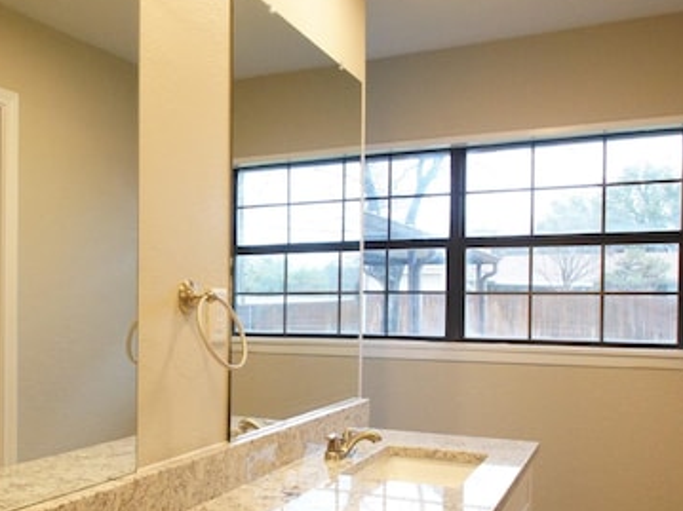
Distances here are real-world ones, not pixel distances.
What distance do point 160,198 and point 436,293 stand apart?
2282 millimetres

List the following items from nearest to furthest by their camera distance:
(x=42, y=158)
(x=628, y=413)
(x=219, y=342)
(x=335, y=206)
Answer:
(x=42, y=158) < (x=219, y=342) < (x=335, y=206) < (x=628, y=413)

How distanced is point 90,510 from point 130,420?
236mm

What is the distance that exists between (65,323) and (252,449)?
727 mm

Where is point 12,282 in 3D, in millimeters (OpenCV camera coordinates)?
(-567, 45, 1156)

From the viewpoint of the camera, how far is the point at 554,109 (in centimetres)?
346

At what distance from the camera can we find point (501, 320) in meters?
3.55

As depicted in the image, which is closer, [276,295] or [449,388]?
[276,295]

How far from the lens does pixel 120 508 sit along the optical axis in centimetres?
130

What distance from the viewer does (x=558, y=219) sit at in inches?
138

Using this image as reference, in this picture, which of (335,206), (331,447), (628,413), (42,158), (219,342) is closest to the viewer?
(42,158)

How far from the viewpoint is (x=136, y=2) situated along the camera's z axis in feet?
4.81

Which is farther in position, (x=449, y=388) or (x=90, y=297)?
(x=449, y=388)

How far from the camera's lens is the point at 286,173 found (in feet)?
7.59

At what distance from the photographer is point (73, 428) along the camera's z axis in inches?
51.0

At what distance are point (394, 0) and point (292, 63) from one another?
96 centimetres

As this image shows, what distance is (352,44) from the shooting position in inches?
109

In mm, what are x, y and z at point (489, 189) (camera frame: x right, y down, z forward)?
(705, -320, 3604)

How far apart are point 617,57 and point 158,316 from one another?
2.66 m

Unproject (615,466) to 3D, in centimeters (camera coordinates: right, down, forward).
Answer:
(118, 93, 328)

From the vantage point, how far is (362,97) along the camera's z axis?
9.50 ft

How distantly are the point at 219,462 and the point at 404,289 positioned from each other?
214 centimetres

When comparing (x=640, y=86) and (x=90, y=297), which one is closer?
(x=90, y=297)
